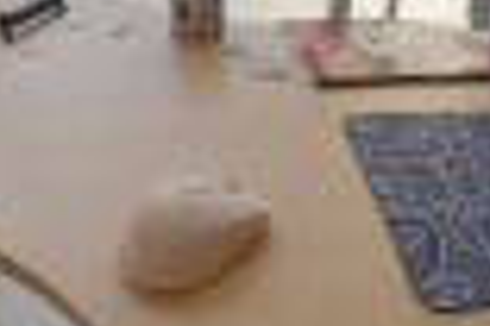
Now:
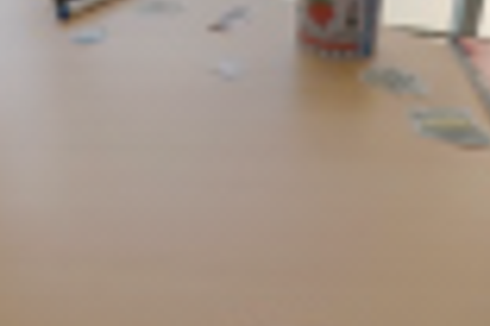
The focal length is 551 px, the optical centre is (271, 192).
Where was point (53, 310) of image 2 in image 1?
[41, 180]
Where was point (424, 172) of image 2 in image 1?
[247, 97]
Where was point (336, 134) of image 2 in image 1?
[194, 85]
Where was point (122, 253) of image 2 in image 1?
[75, 153]
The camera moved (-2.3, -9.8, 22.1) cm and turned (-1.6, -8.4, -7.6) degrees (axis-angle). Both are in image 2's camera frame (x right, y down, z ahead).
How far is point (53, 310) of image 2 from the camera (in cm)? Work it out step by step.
In image 1: (41, 180)
Lens distortion: too large to triangulate
Estimated depth ≈ 23.5 cm
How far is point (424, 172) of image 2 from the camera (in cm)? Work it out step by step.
In image 1: (247, 97)
Lens distortion: small
With the camera's turn undone = (247, 97) rotated by (1.6, 8.4, 7.6) degrees = (342, 83)
Disparity in y = 83 − 172 = -89 px
Pixels from centre = 83 − 192 = -109 px
Depth = (focal length × move down − pixels from centre × move ahead) ÷ disparity = (551 × (-9.8) − (-109) × 22.1) ÷ (-89) = (-5399.8 − (-2408.9)) ÷ (-89) = -2990.9 ÷ (-89) = 33.6 cm
